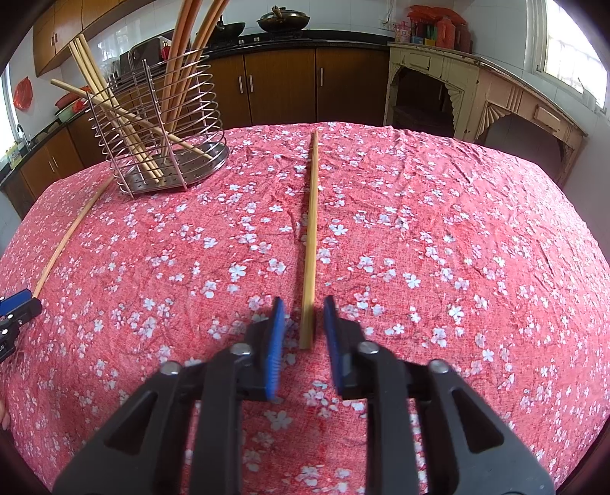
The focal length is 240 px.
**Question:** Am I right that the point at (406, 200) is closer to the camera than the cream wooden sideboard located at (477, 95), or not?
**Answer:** Yes.

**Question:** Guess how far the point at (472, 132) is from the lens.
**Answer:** That's 48.3 cm.

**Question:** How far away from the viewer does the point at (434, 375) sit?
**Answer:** Depth: 6.1 cm.

